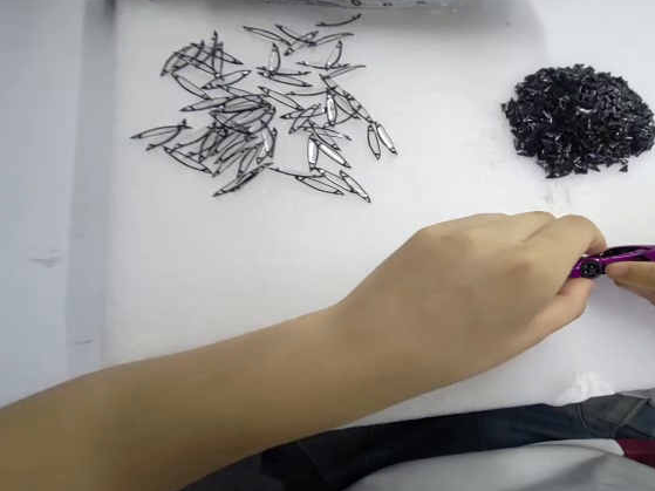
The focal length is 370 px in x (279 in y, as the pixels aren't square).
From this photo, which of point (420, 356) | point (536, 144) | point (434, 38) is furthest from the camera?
point (434, 38)

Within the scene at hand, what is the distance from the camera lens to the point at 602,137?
0.169 metres

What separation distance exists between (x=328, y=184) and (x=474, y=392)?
155mm

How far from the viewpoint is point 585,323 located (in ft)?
0.526

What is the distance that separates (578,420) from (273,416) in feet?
1.092

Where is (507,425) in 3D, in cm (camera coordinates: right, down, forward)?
(15.9, 22.2, 30.4)

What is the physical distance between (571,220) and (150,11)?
0.250 meters

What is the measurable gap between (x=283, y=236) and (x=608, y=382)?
0.190 meters

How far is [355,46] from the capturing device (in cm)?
21.3

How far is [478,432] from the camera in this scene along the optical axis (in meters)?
0.308

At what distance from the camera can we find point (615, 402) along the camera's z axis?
9.95 inches

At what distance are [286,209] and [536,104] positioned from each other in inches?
6.06

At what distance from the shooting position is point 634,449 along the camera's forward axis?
25.7cm

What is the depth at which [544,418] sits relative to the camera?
0.985ft

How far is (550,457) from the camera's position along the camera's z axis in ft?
0.799

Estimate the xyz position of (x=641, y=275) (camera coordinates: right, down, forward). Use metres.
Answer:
(0.124, 0.016, 0.118)

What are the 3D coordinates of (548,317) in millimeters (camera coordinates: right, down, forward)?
(82, 37, 123)

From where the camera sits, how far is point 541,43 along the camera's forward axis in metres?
0.198

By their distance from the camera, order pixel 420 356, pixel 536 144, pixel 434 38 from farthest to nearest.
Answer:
pixel 434 38 → pixel 536 144 → pixel 420 356

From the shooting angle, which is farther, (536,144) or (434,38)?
(434,38)

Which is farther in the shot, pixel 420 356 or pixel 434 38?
pixel 434 38

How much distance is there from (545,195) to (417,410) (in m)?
0.162
